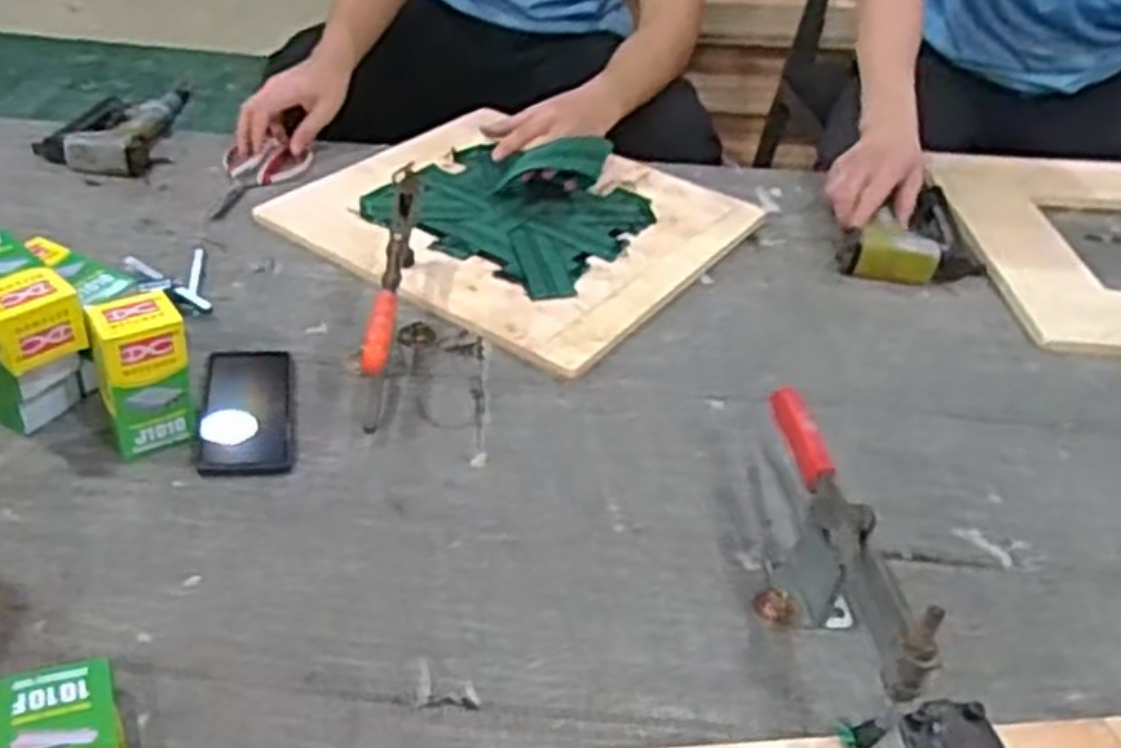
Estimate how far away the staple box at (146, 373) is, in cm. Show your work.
Opposite edges: (128, 295), (156, 451)
Actual span parallel to the image plane ≈ 12.8 cm
Apparent span = sqrt((156 - 128)^2 + (451 - 295)^2) = 158 px
Focal length ≈ 1000 px
Depth = focal length * actual span / apparent span = 1000 * 12.8 / 158 = 81.0 cm
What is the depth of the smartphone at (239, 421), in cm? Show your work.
Opposite edges: (245, 351), (245, 475)
Actual span parallel to the image plane ≈ 10.8 cm
Apparent span = 475 - 351 = 124 px
Depth = focal length * actual span / apparent span = 1000 * 10.8 / 124 = 87.1 cm
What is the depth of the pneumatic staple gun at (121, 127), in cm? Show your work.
Opposite edges: (32, 148), (172, 128)
Actual span parallel to the image plane ≈ 17.7 cm
Apparent span = sqrt((172 - 32)^2 + (148 - 128)^2) = 141 px
Depth = focal length * actual span / apparent span = 1000 * 17.7 / 141 = 125.5 cm
